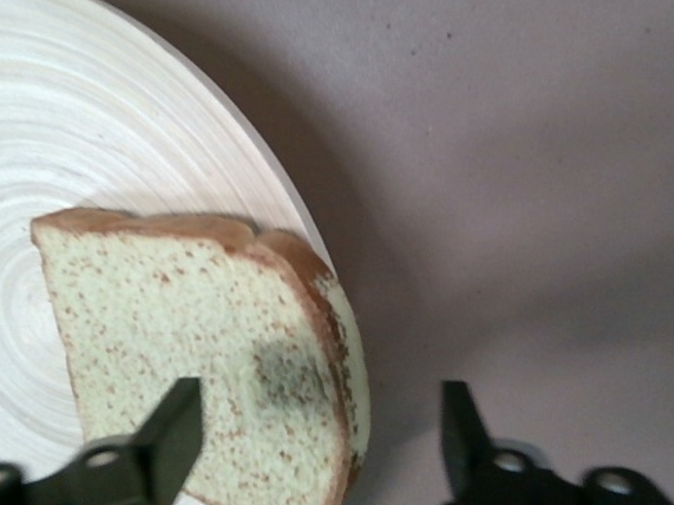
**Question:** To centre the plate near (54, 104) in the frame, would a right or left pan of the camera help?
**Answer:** left

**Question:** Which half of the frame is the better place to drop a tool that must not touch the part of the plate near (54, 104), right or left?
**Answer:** right

